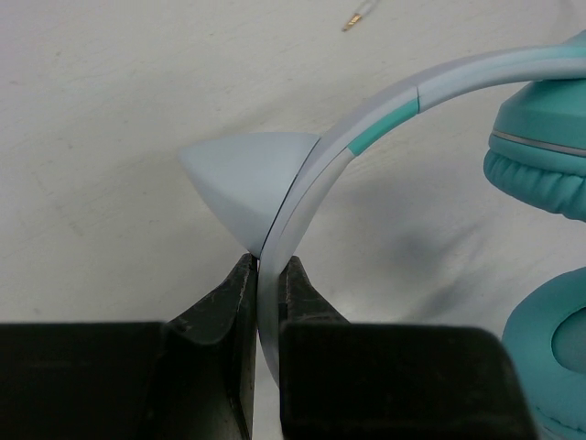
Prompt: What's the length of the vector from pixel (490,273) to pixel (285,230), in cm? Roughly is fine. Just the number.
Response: 22

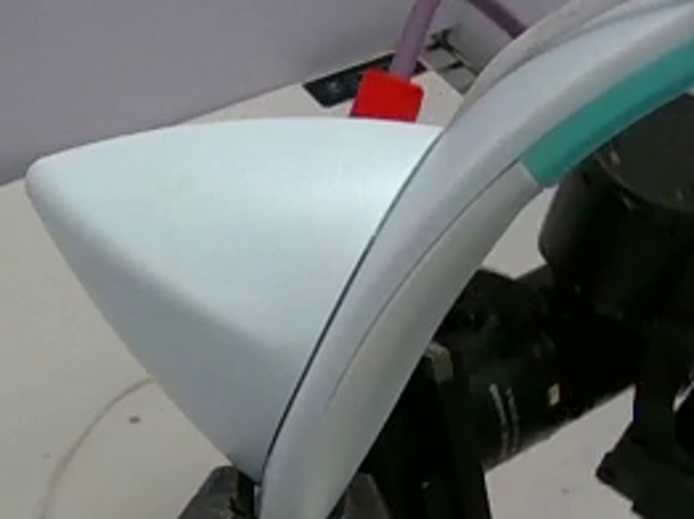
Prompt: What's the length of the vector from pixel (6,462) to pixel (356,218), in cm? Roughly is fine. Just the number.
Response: 53

